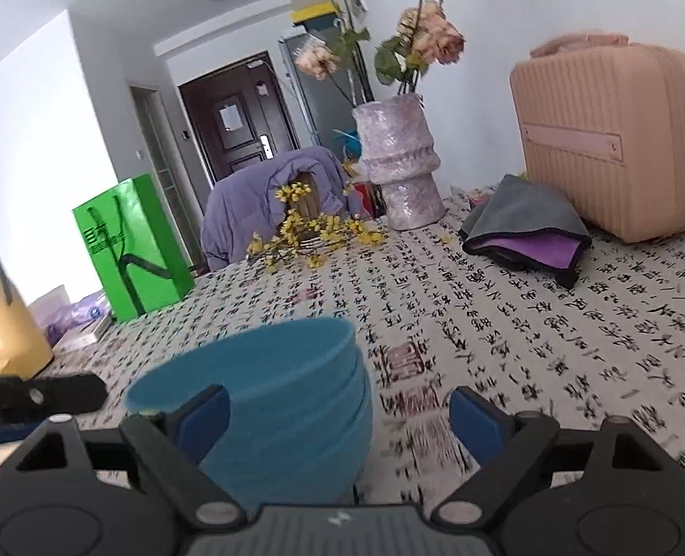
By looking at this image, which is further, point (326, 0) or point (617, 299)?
point (326, 0)

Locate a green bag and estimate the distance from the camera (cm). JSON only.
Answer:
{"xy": [135, 249], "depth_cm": 76.2}

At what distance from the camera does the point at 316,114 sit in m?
3.168

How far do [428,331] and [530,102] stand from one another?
394 millimetres

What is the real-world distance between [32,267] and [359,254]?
11.385ft

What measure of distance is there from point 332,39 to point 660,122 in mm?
3103

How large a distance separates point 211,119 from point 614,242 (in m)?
5.123

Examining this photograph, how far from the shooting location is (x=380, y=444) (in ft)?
0.938

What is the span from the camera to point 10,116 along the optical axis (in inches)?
94.65

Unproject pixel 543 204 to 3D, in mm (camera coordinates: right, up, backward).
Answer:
(249, 93, -464)

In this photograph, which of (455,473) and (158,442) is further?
(455,473)

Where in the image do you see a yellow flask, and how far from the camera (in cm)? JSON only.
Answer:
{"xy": [1, 316], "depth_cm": 62.6}

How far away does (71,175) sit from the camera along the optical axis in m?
2.648

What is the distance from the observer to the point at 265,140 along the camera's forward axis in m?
4.888

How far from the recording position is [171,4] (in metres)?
3.079

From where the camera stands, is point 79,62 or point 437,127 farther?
point 79,62

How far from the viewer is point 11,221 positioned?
270.0 cm

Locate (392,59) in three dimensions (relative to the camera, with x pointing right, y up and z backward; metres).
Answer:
(0.082, 0.363, -0.612)

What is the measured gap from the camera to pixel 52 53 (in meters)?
2.291

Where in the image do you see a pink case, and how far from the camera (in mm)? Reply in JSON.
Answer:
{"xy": [612, 139], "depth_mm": 369}
